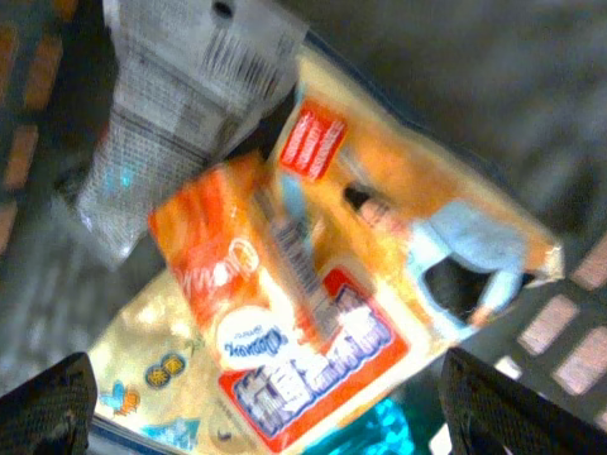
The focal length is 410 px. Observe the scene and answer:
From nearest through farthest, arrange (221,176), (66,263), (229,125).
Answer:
(221,176)
(229,125)
(66,263)

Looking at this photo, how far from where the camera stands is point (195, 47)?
147mm

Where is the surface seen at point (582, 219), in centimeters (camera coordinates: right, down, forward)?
(12.2, -0.4, 18.9)

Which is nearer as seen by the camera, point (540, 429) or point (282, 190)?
point (540, 429)

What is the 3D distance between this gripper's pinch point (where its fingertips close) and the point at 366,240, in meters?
0.078

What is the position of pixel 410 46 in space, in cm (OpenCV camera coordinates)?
(4.2, -7.2, 16.7)

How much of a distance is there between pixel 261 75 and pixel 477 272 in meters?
0.112

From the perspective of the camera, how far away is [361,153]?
155mm

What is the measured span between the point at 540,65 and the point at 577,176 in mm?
50

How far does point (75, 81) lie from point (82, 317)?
0.394ft

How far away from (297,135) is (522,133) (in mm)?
97

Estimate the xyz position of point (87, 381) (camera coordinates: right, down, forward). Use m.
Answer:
(-0.048, 0.035, 0.088)

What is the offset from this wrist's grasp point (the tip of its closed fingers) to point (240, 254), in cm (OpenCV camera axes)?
(-1.4, -2.4, 5.4)

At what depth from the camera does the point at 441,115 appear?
17.9 cm

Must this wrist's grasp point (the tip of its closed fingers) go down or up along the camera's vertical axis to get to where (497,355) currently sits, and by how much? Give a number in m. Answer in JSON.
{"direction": "down", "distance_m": 0.026}

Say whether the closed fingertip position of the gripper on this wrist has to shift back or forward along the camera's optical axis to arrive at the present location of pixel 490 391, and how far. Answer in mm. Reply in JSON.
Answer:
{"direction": "back", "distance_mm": 17}

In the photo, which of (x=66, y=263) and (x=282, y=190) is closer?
(x=282, y=190)

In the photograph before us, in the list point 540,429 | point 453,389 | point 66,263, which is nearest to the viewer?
point 540,429

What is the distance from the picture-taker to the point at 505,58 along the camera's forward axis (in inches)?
6.64

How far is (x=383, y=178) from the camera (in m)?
0.154

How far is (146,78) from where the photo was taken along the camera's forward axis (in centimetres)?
14.6

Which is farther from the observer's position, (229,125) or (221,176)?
(229,125)

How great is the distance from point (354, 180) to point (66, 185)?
13.3 centimetres

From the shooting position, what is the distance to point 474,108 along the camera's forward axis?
0.177m

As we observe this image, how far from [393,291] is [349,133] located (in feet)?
0.204

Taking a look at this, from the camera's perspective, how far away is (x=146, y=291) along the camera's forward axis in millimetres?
201

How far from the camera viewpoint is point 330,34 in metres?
0.167
